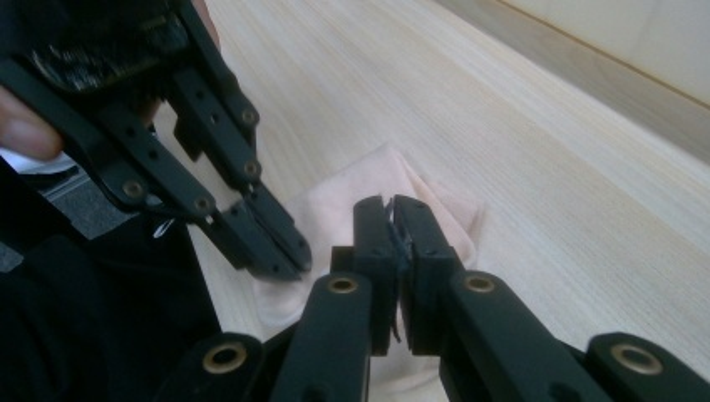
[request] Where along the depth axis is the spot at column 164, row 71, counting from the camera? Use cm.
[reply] approx. 13.4 centimeters
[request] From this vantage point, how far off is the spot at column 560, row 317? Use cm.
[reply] approx. 14.5 centimeters
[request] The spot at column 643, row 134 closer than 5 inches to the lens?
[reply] no
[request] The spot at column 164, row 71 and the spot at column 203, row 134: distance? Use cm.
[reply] approx. 2.6 centimeters
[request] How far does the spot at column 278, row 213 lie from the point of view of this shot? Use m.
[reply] approx. 0.150 meters
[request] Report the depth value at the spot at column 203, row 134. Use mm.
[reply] approx. 144 millimeters
